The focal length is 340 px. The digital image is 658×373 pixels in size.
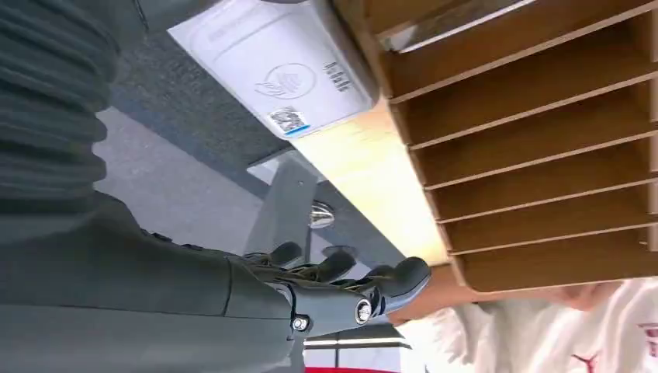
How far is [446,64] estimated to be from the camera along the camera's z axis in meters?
0.15

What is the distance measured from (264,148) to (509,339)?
113.0cm

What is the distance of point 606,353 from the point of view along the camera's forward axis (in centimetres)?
61.6

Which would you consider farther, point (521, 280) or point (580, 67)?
point (521, 280)

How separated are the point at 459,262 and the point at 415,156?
0.288 feet

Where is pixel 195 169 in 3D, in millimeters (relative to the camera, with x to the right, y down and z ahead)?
(-641, -95, 1608)

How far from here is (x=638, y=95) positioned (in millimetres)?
142

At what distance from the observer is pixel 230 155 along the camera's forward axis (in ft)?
4.94

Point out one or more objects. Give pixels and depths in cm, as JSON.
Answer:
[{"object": "cardboard slot organizer", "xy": [528, 155], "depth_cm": 15.6}, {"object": "sensor", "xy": [271, 69], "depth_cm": 20.1}]

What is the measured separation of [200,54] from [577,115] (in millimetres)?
199

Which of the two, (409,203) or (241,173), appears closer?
(409,203)

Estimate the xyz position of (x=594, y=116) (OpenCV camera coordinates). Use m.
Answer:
(0.120, -0.032, 0.150)

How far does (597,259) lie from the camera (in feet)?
0.61

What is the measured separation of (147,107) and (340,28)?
4.257 ft

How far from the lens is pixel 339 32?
7.33 inches

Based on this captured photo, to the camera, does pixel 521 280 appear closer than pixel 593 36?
No

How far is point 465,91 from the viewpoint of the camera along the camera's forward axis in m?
0.17

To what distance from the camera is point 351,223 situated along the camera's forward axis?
210.7 centimetres
